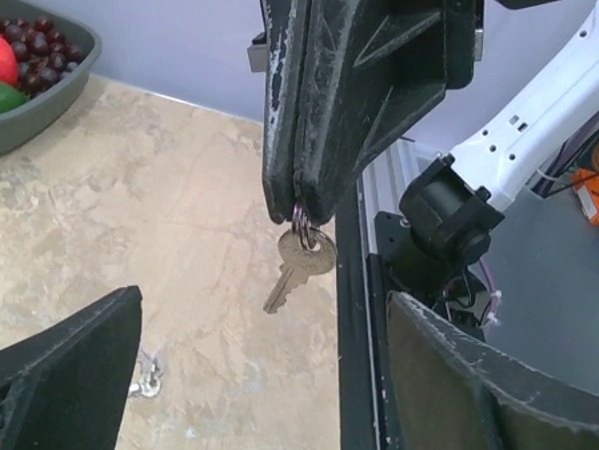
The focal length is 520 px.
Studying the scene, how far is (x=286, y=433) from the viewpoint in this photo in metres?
0.422

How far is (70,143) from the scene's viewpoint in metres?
0.581

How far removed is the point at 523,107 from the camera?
456 millimetres

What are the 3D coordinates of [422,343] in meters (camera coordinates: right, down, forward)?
(0.027, 0.026, 0.114)

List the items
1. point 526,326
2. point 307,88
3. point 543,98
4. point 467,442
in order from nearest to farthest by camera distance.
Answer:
1. point 467,442
2. point 307,88
3. point 543,98
4. point 526,326

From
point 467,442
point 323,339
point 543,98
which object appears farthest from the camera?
point 323,339

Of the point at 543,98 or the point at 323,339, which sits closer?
the point at 543,98

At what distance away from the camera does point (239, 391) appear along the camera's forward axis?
0.435 meters

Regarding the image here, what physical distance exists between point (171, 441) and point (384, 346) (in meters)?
0.224

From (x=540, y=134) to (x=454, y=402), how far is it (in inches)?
16.22

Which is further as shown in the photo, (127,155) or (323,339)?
(127,155)

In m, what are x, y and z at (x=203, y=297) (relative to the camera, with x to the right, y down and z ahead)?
(-0.091, 0.068, 0.491)

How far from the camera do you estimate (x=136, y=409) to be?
39.8 centimetres

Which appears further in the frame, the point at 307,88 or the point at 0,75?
the point at 0,75

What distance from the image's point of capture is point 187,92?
751 mm

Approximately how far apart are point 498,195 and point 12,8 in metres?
0.622

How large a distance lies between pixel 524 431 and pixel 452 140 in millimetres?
779

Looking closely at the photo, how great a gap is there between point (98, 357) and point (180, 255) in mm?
410

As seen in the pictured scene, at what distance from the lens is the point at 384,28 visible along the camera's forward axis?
5.60 inches

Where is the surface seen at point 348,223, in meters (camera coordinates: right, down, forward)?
(0.060, -0.002, 0.636)

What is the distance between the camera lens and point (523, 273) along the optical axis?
25.88 inches

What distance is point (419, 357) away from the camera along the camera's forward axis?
0.381 ft

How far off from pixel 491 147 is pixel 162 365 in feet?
1.126
